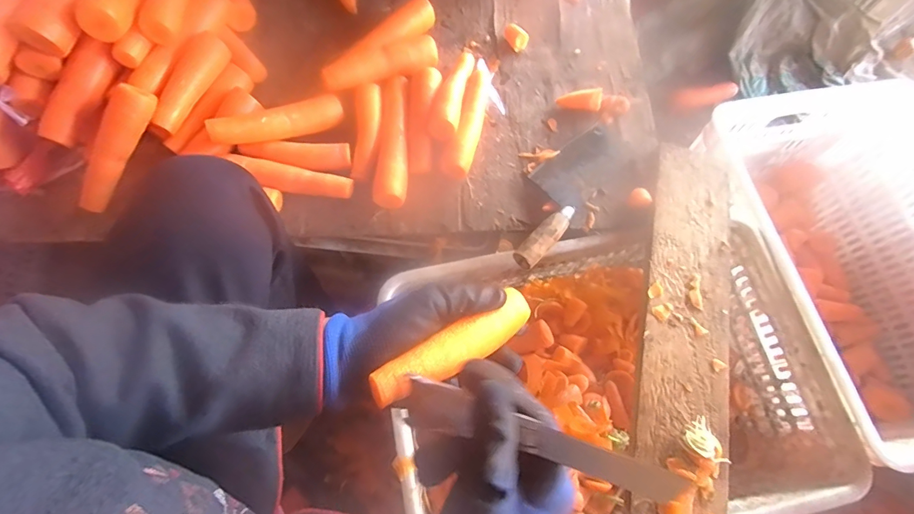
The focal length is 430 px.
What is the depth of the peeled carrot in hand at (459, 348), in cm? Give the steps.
Edges: (373, 400), (527, 303)
Physical size ≈ 13.9 cm
Apparent size = √((527 - 373)² + (400 - 303)²) = 182 px
Depth = focal length × physical size / apparent size = 430 × 13.9 / 182 = 32.8 cm
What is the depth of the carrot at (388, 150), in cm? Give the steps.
Edges: (400, 76), (388, 209)
Physical size ≈ 18.2 cm
Apparent size = √((400 - 388)² + (209 - 76)²) = 134 px
Depth = focal length × physical size / apparent size = 430 × 18.2 / 134 = 58.4 cm
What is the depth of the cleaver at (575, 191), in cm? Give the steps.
Edges: (514, 253), (630, 161)
Physical size ≈ 20.0 cm
Apparent size = √((630 - 514)² + (253 - 161)²) = 148 px
Depth = focal length × physical size / apparent size = 430 × 20.0 / 148 = 58.1 cm
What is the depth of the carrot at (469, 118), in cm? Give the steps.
Edges: (487, 67), (453, 178)
Physical size ≈ 16.3 cm
Apparent size = √((487 - 453)² + (178 - 67)²) = 116 px
Depth = focal length × physical size / apparent size = 430 × 16.3 / 116 = 60.4 cm
